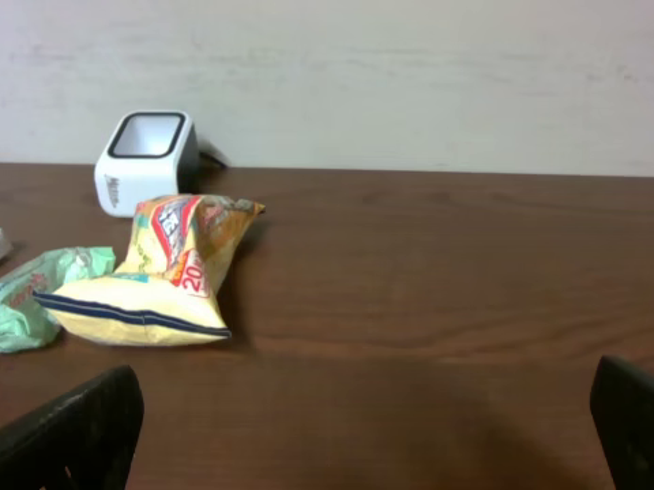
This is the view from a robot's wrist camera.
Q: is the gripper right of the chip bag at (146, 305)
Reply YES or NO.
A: YES
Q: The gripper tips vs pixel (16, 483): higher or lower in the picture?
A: higher
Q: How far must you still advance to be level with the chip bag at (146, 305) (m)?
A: 0.17
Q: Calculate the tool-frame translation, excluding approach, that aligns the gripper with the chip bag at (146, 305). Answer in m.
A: left by 0.14, down by 0.09
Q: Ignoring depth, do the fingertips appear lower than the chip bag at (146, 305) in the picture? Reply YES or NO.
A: YES
